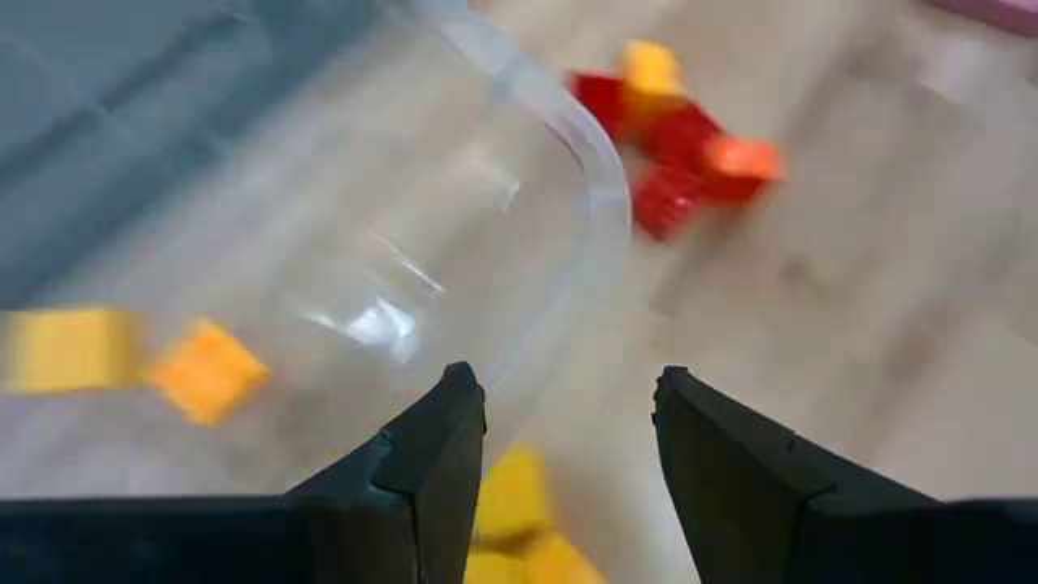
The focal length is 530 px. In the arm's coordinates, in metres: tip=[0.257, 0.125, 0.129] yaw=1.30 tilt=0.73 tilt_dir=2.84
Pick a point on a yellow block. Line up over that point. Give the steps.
Yellow block: pixel (513, 510)
Going straight down, the gripper lands at: (538, 452)
Gap right in the image ~ -0.011 m
Gap up in the image ~ -0.024 m
Image right, in the arm's axes = (cos(yaw), sin(yaw)) = (cos(1.30), sin(1.30)) = (0.267, 0.964)
Image up, in the arm's axes = (-sin(yaw), cos(yaw)) = (-0.964, 0.267)
Move = gap right * image right + gap up * image up = -0.011 * (0.267, 0.964) + (-0.024) * (-0.964, 0.267) = (0.020, -0.017) m
Goal = tip + move = (0.257, 0.125) + (0.020, -0.017) = (0.277, 0.108) m
Distance to move = sqrt(0.020**2 + (-0.017)**2) = 0.026 m
Lined up before moving (within 0.02 m)? 0.026 >= 0.02, so no
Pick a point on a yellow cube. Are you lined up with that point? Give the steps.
Yellow cube: pixel (654, 91)
Going straight down, the gripper lands at: (538, 452)
Gap right in the image ~ 0.060 m
Gap up in the image ~ 0.174 m
Image right, in the arm's axes = (cos(yaw), sin(yaw)) = (cos(1.30), sin(1.30)) = (0.267, 0.964)
Image up, in the arm's axes = (-sin(yaw), cos(yaw)) = (-0.964, 0.267)
Move = gap right * image right + gap up * image up = 0.060 * (0.267, 0.964) + 0.174 * (-0.964, 0.267) = (-0.152, 0.104) m
Goal = tip + move = (0.257, 0.125) + (-0.152, 0.104) = (0.105, 0.229) m
Distance to move = sqrt((-0.152)**2 + 0.104**2) = 0.184 m
Lined up (within 0.02 m)? 0.184 >= 0.02, so no
